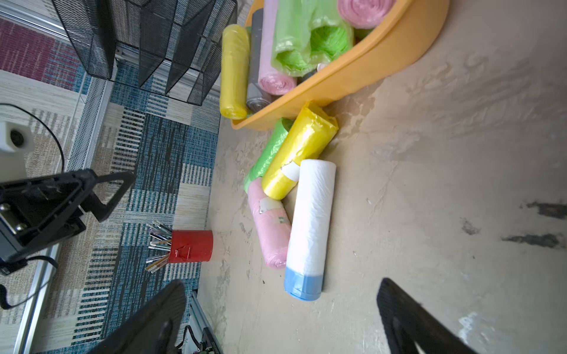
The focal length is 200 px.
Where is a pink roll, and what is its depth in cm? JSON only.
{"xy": [268, 211], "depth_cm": 29.3}
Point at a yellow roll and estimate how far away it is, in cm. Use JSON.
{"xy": [235, 62], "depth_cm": 31.1}
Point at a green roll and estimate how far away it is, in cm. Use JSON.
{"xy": [302, 41], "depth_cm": 18.7}
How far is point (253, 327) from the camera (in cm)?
35.4
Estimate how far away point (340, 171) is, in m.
0.24
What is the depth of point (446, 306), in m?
0.14
